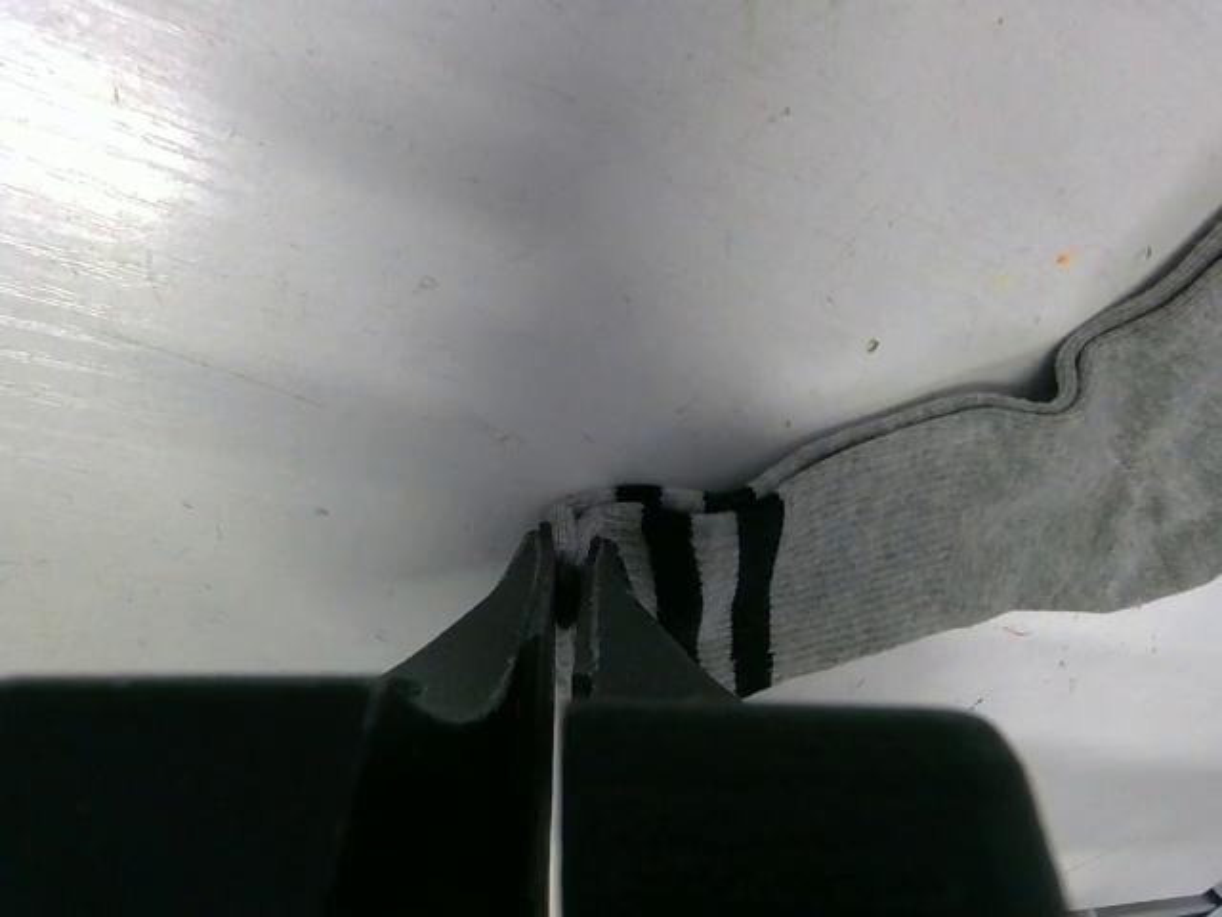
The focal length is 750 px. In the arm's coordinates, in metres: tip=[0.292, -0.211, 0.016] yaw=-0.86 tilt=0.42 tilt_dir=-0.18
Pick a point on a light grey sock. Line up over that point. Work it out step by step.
Light grey sock: at (957, 511)
Spot straight below the gripper: (568, 528)
Gap right in the image ≈ 0.092 m
Gap up in the image ≈ -0.010 m (measured parallel to the ground, though from here the point appears above the landing spot)
Image right, in the arm's axes = (cos(yaw), sin(yaw)) = (cos(-0.86), sin(-0.86)) = (0.652, -0.758)
Image up, in the arm's axes = (-sin(yaw), cos(yaw)) = (0.758, 0.652)
Move = gap right × image right + gap up × image up = 0.092 × (0.652, -0.758) + (-0.010) × (0.758, 0.652) = (0.052, -0.076) m
Goal = tip + move = (0.292, -0.211) + (0.052, -0.076) = (0.344, -0.287) m
Length of the move = √(0.052² + (-0.076)²) = 0.092 m
Lined up to begin with (within 0.02 m)? 0.092 ≥ 0.02, so no
